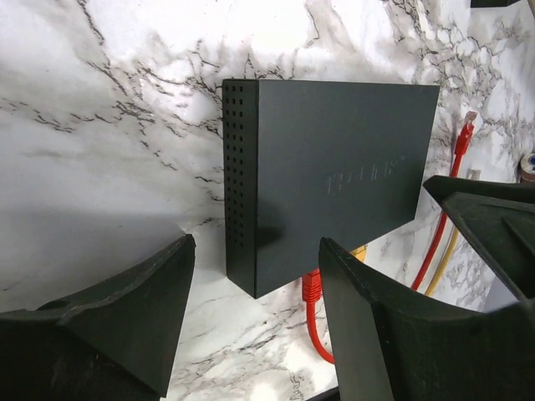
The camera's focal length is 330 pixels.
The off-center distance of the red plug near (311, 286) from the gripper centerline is three centimetres right.
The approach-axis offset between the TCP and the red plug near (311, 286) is one centimetre.
